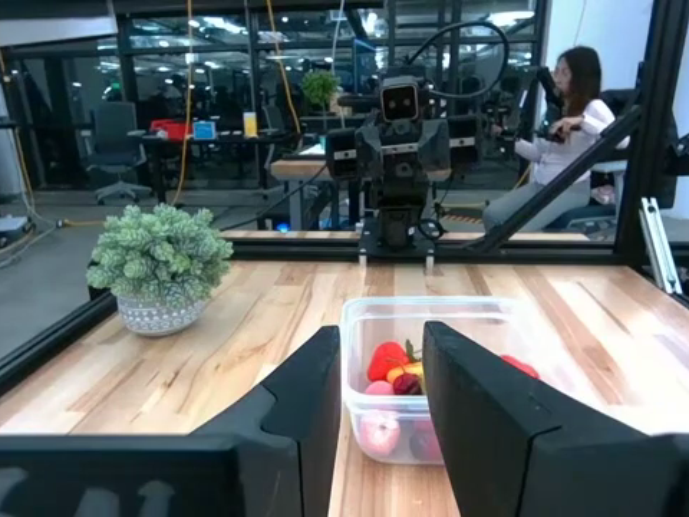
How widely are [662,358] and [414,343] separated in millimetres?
254

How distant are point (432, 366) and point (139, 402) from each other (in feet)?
1.252

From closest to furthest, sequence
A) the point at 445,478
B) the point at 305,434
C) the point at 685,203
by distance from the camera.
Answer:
the point at 305,434
the point at 445,478
the point at 685,203

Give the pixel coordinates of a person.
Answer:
(574, 101)

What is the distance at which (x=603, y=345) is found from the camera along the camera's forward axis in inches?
19.41

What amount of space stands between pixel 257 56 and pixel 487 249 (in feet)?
12.360

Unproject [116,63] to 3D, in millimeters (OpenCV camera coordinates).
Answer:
(-2069, -1767, 4168)

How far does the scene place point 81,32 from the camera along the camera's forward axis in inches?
161.15

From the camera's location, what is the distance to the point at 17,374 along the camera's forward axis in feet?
1.433

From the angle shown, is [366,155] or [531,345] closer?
[531,345]

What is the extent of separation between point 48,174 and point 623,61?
5144mm

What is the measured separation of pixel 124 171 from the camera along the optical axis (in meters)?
4.326

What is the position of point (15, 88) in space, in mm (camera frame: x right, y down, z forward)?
(-3047, -1573, 4209)

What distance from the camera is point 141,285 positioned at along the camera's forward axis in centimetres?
48.1

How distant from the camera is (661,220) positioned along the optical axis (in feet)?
2.131

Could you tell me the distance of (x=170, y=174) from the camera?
4.276 meters

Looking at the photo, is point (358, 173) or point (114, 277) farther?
point (358, 173)

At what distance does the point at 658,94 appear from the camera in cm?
64.4
